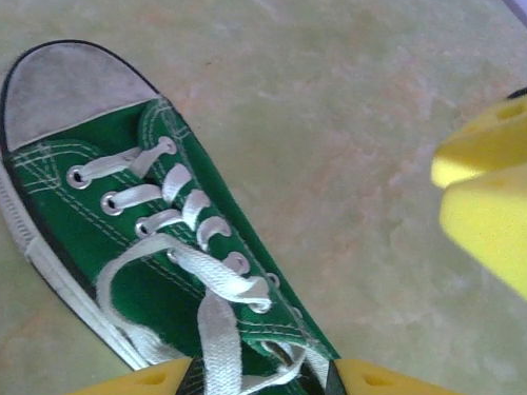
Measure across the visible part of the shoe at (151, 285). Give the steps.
Real size: about 7.8 cm
Opposite edges: (90, 326), (248, 221)
Apparent size = sqrt((248 - 90)^2 + (326 - 221)^2) = 190 px
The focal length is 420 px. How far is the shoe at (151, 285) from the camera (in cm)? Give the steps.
Distance = focal length * real size / apparent size = 420 * 7.8 / 190 = 17.2 cm
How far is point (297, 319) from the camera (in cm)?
15.3
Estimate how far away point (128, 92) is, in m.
0.19
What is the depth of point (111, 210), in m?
0.17
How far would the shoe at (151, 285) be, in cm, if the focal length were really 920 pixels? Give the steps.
Distance = focal length * real size / apparent size = 920 * 7.8 / 190 = 37.8 cm
